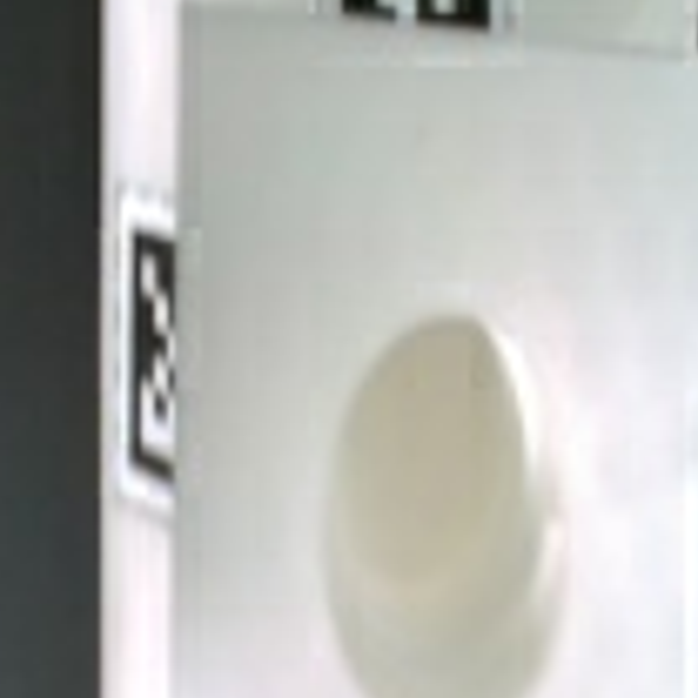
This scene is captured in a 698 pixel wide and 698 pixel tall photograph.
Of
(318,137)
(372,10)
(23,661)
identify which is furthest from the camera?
(23,661)

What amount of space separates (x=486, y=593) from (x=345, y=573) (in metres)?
0.02

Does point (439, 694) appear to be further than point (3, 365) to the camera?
No

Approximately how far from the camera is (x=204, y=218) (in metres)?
0.10

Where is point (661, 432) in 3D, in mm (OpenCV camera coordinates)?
(31, 5, 107)

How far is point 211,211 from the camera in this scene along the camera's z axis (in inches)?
4.04

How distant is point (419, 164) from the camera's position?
4.08 inches

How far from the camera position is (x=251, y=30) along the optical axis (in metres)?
0.10

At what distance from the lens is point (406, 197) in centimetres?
10.4

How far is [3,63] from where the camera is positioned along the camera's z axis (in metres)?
0.16

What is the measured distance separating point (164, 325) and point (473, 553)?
5.4 centimetres

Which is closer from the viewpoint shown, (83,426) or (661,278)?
(661,278)

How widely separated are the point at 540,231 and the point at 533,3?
0.165 ft

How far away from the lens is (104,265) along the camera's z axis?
0.525 ft

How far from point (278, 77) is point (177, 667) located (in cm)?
3.4

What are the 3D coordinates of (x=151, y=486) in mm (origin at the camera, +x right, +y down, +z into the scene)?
(-31, 12, 162)

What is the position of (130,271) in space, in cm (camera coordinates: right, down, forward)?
(-3.2, -0.6, 15.7)

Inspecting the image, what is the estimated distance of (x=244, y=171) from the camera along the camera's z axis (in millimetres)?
103

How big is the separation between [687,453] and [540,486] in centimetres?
1.5

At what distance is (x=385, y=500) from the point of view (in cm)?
12.5

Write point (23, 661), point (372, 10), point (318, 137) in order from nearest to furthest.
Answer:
1. point (318, 137)
2. point (372, 10)
3. point (23, 661)

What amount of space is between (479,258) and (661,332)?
19 millimetres

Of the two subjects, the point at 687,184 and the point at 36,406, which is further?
the point at 36,406
